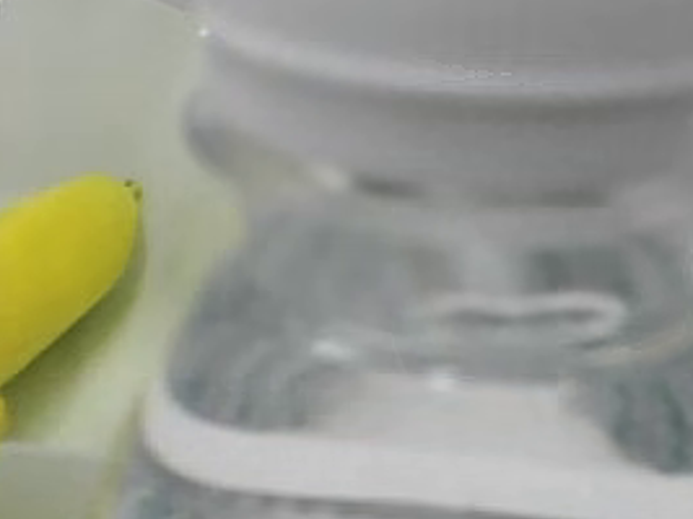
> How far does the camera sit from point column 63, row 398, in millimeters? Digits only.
289
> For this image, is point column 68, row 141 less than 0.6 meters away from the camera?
Yes
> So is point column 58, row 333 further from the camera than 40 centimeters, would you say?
No
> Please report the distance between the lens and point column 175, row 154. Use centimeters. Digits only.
32.6
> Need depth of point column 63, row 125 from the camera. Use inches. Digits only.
13.5
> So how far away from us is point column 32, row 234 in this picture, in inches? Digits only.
11.3
